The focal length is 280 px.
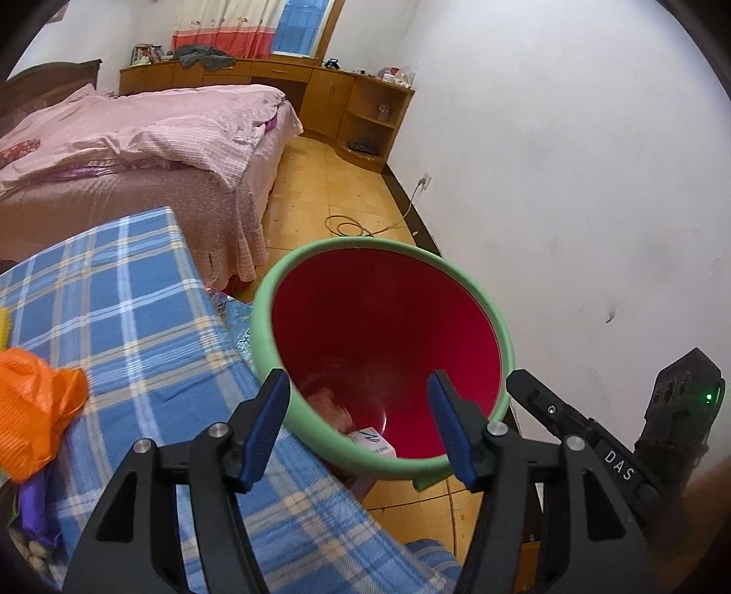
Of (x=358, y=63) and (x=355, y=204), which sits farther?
(x=358, y=63)

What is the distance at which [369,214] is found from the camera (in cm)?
165.2

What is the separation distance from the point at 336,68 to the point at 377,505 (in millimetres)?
3455

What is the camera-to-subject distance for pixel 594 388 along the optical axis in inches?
19.94

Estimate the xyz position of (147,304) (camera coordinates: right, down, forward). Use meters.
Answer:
(-0.185, 0.002, 0.192)

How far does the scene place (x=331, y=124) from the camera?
2360 mm

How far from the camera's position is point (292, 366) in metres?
0.384

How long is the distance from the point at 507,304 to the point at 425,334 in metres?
0.658

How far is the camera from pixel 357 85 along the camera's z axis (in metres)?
1.935

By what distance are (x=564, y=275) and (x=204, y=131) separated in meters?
1.057

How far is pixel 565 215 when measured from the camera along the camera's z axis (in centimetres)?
64.3

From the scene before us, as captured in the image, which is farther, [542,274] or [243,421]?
[542,274]

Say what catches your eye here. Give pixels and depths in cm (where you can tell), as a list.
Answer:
- trash bin (270, 315): 19.1 cm
- small white box (373, 441)
- orange plastic bag (34, 407)
- blue plaid tablecloth (137, 297): 19.2 cm

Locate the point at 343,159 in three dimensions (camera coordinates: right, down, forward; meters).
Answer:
(-0.164, -1.268, 2.270)

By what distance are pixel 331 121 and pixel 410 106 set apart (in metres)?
0.900

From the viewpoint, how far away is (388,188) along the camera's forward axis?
2.052 meters

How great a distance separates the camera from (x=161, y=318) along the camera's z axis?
0.189m

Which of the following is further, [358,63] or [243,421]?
[358,63]
